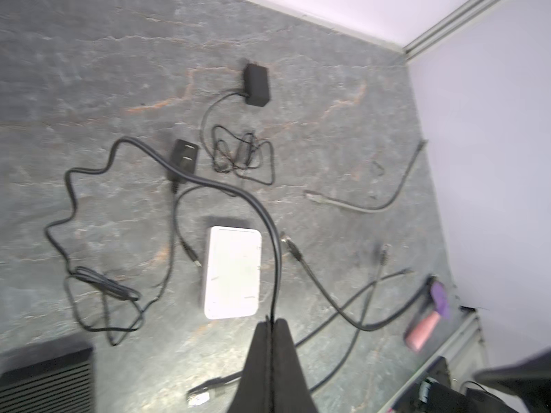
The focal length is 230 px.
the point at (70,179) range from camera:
23.8 cm
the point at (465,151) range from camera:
63.8 cm
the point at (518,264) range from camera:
59.9 cm
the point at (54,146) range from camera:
23.4 cm
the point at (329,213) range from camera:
42.8 cm
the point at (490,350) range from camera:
68.1 cm
